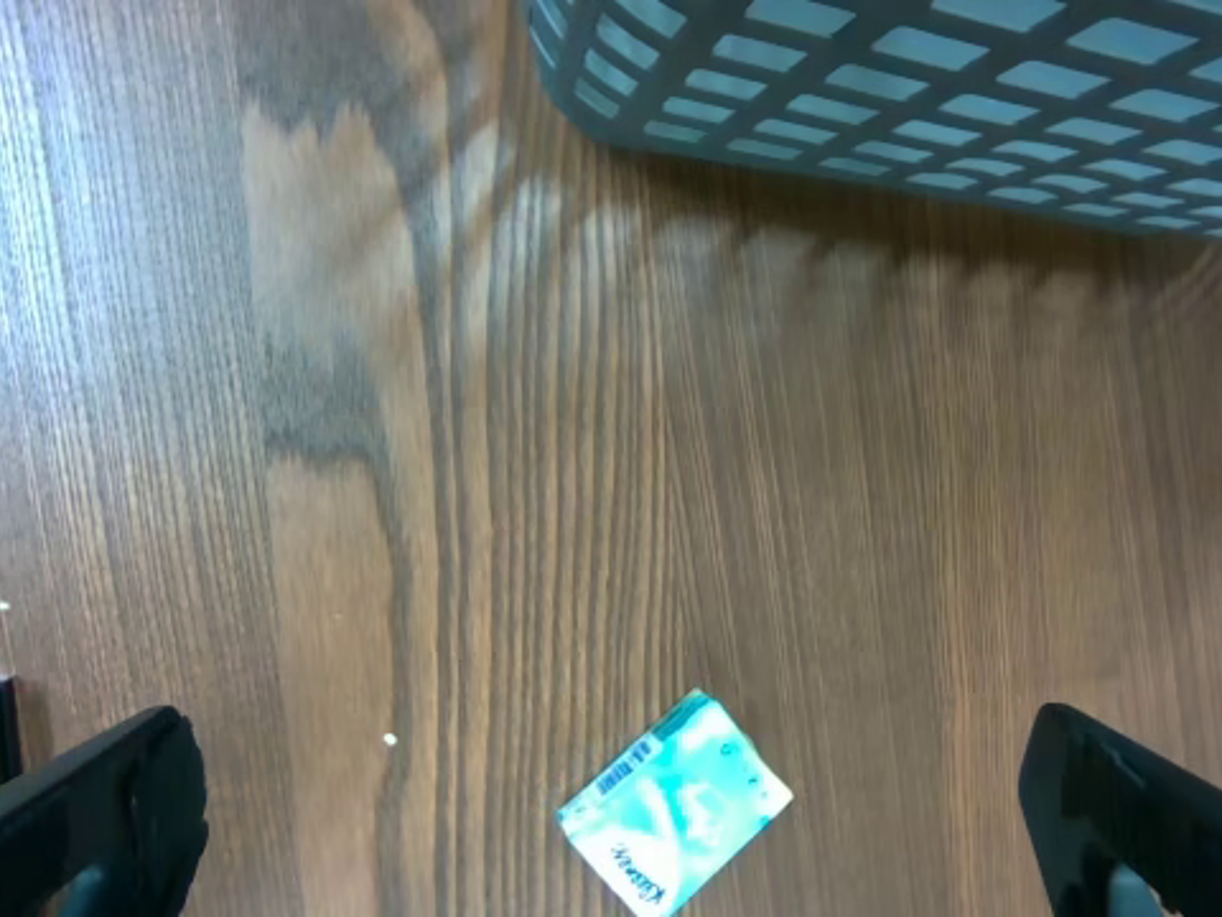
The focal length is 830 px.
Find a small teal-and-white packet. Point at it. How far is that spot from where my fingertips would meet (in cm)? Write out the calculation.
Where the fingertips would meet: pixel (605, 753), depth ≈ 9.5 cm
Small teal-and-white packet: pixel (675, 803), depth ≈ 30.7 cm
Forward = object depth - fingertip depth = 30.7 - 9.5 = 21.2 cm
Right of the fingertips ≈ 2.4 cm
Down from the fingertips ≈ 9.4 cm
Total distance = √(forward² + right² + down²) = √(21.2² + 2.4² + 9.4²) = 23.3 cm
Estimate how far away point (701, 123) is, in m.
0.269
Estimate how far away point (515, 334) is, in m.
0.319
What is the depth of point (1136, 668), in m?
0.395
